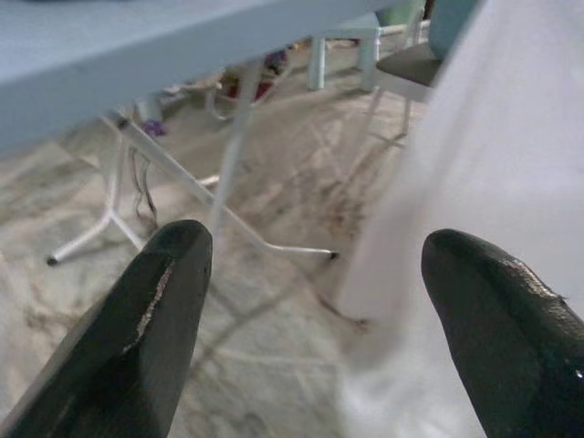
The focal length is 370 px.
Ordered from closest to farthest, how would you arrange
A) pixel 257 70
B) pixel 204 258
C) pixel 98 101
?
pixel 204 258 < pixel 98 101 < pixel 257 70

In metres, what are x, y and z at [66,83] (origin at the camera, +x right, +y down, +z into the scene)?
(-0.150, -0.089, 0.241)

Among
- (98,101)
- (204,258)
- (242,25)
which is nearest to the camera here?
(204,258)

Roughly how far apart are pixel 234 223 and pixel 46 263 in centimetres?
63.9

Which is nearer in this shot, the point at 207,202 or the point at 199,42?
the point at 199,42

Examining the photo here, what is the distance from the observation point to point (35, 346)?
870 millimetres

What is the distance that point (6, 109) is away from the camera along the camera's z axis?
226mm

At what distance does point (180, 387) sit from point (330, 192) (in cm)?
119.2

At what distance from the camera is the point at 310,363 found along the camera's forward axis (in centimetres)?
84.4

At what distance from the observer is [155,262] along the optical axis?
0.073 m

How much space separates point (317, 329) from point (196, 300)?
85.2 centimetres

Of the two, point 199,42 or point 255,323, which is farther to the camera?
point 255,323

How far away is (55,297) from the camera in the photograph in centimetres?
95.9

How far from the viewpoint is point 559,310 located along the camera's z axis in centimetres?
6.2

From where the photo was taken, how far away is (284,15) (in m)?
0.332

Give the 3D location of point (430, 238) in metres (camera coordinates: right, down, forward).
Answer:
(0.037, 0.005, 0.099)

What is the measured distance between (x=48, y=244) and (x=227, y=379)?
2.308 feet

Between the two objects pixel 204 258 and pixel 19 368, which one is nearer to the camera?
pixel 204 258

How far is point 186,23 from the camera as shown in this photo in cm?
28.6

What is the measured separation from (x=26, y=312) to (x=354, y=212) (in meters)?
0.950

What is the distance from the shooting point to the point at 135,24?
0.288 metres

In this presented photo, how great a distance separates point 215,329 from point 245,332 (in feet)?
0.236

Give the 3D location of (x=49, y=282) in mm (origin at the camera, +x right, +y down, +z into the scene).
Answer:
(-664, 173, 994)
